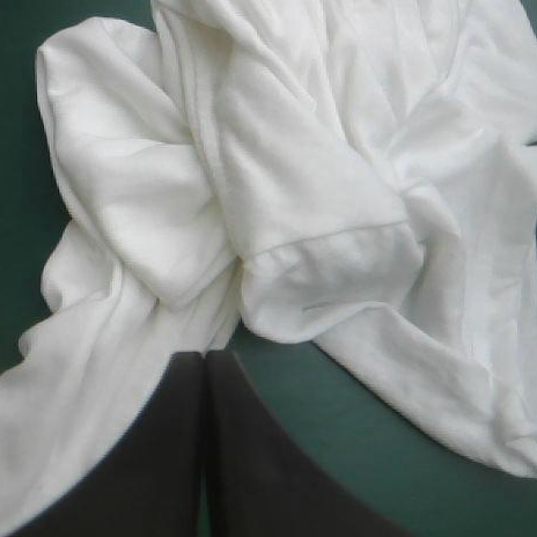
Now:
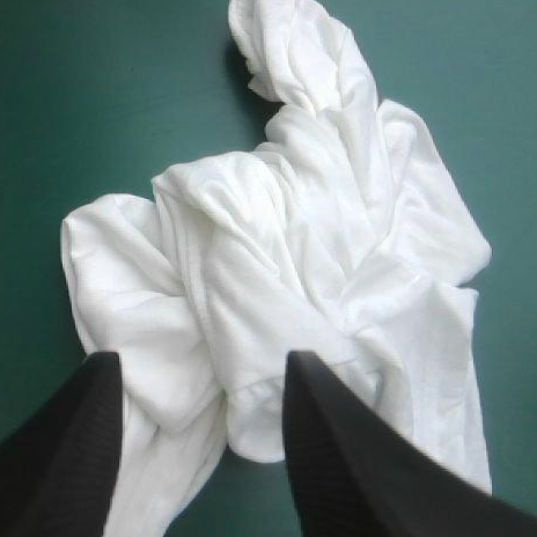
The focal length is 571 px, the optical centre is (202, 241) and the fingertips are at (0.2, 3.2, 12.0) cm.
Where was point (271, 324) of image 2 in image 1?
[303, 172]
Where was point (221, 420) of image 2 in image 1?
[234, 293]
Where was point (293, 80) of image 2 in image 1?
out of view
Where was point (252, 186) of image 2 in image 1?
out of view
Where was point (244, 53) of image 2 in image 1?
out of view
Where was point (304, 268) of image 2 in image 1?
[348, 104]
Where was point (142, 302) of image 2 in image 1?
[138, 151]
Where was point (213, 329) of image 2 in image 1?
[227, 181]
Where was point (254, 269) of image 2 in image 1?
[283, 101]
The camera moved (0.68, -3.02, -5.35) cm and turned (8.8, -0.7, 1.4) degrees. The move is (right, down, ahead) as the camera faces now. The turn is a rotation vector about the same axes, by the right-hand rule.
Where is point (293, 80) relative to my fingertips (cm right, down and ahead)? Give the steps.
Match in image 1: out of view, so can't triangulate
Depth ≈ 32.9 cm
Right of the camera = (x - centre x) · depth / focal length = (293 - 202) · 32.9 / 571 = 5.2 cm
Down from the camera = (y - centre y) · depth / focal length = (80 - 241) · 32.9 / 571 = -9.3 cm
From the fingertips = (right, down, depth) - fingertips = (5.2, -9.3, 32.9) - (0.2, 3.2, 12.0) = (5.0, -12.5, 20.9) cm
Between the fingers? no
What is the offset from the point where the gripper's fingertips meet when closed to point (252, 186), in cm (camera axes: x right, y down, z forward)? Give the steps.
Match in image 1: out of view, so can't triangulate
Depth ≈ 28.6 cm
Right of the camera = (x - centre x) · depth / focal length = (252 - 202) · 28.6 / 571 = 2.5 cm
Down from the camera = (y - centre y) · depth / focal length = (186 - 241) · 28.6 / 571 = -2.8 cm
From the fingertips = (right, down, depth) - fingertips = (2.5, -2.8, 28.6) - (0.2, 3.2, 12.0) = (2.3, -6.0, 16.6) cm
Between the fingers? no
